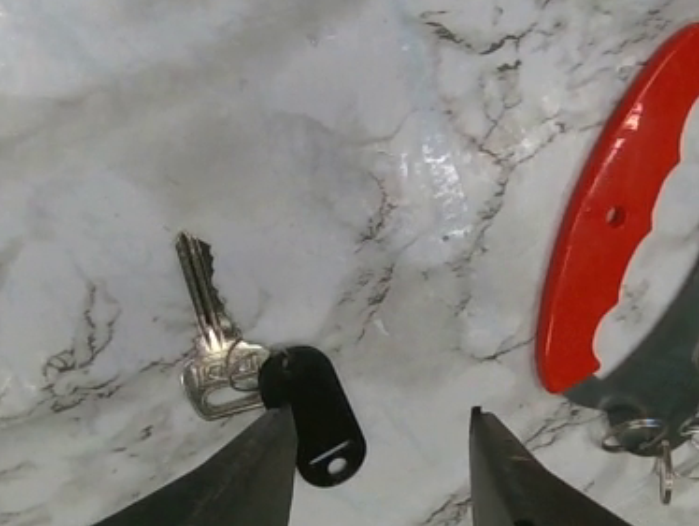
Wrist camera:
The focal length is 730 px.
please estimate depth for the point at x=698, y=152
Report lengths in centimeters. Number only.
22.4
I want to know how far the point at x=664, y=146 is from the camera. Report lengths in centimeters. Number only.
21.5
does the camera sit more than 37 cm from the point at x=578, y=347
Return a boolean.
false
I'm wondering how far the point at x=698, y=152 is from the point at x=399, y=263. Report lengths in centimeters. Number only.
10.3
